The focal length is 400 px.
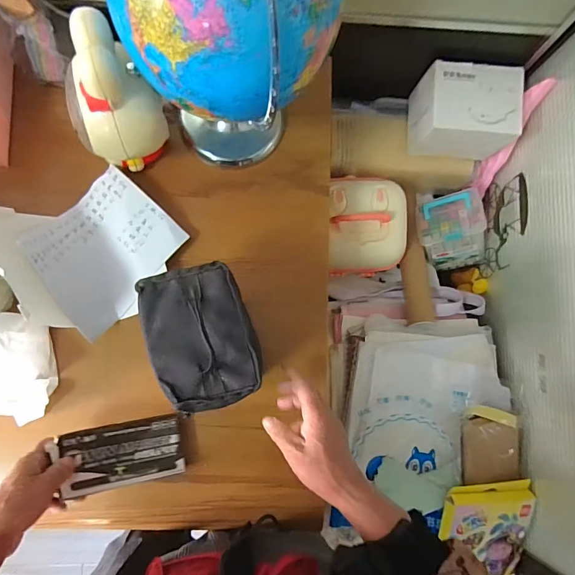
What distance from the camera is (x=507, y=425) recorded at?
0.66m

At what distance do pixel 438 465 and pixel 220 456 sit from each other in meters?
0.38

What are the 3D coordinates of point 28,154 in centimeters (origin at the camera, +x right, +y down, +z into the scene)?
(-37.6, -18.8, 57.9)

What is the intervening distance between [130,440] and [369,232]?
0.50m

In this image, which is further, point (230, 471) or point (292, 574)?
point (230, 471)

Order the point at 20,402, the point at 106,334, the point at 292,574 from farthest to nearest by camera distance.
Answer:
the point at 106,334 → the point at 20,402 → the point at 292,574

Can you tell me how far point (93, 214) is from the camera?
55.1 cm

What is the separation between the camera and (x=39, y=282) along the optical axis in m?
0.45

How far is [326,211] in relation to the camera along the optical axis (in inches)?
23.88

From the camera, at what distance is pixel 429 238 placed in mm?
765

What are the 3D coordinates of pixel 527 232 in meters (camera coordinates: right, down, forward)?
(0.413, -0.090, 0.740)

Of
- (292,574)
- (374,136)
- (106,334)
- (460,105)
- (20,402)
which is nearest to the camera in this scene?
(292,574)

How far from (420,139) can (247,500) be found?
64.0cm

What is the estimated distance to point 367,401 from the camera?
2.215ft

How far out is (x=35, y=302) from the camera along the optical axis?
16.84 inches

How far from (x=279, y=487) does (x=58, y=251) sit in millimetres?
422

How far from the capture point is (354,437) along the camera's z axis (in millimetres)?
657

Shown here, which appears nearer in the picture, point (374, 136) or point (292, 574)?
point (292, 574)

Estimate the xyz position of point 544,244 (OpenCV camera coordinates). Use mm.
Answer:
(419, -64, 699)

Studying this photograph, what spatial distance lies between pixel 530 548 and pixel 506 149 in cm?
68.4

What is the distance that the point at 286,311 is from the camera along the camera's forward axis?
22.50 inches

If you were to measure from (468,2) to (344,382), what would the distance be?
2.146 feet

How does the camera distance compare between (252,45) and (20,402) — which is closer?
(252,45)
